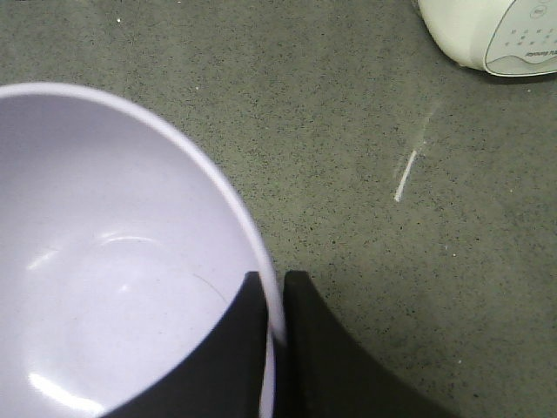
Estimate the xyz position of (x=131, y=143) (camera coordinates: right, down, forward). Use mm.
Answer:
(-47, -17, 141)

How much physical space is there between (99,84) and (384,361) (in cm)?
45.9

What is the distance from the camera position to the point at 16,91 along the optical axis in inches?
4.68

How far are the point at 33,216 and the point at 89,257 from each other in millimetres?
24

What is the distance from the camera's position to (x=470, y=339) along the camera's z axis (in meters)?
0.391

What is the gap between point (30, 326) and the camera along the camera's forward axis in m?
0.158

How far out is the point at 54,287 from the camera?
0.161 meters

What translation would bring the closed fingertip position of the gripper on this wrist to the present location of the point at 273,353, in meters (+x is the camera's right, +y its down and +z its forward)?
(-0.001, 0.007, -0.019)

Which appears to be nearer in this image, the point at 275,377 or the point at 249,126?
the point at 275,377

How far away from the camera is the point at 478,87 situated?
564 millimetres

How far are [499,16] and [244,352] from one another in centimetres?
51.8

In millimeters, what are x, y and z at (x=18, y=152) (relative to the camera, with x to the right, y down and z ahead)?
(-83, -14, 140)

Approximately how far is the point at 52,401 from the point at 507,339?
1.235ft

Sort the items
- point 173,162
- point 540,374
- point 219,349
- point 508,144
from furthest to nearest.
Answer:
point 508,144 → point 540,374 → point 173,162 → point 219,349

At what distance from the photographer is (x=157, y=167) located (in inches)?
5.73

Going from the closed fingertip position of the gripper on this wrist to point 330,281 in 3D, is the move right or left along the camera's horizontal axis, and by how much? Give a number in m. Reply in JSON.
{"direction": "right", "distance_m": 0.051}

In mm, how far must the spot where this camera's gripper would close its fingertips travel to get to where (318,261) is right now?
312

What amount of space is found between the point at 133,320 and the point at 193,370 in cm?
9.8

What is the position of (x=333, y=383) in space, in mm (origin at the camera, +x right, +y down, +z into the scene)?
(9, 29, 68)

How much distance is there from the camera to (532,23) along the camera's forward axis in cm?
47.9

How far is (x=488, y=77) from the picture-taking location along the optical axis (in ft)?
1.881

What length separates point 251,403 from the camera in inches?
2.42

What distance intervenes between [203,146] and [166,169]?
360mm

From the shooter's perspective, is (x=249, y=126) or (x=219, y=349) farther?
(x=249, y=126)

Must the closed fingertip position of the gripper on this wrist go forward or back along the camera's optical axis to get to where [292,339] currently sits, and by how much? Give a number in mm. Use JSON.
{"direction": "back", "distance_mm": 29}

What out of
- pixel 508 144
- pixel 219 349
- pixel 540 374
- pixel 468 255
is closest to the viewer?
pixel 219 349

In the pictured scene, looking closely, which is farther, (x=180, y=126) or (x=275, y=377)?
(x=180, y=126)
